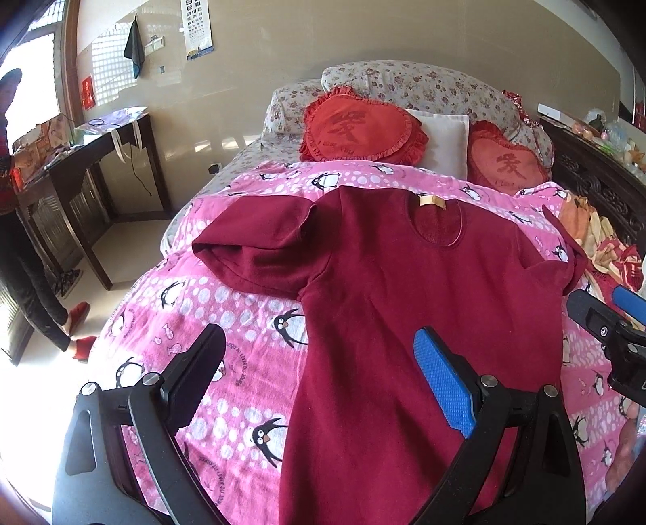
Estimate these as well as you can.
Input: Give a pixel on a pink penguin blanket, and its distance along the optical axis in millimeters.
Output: (242, 355), 257 mm
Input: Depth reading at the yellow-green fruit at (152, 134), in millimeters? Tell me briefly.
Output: I don't see the yellow-green fruit anywhere in the frame.
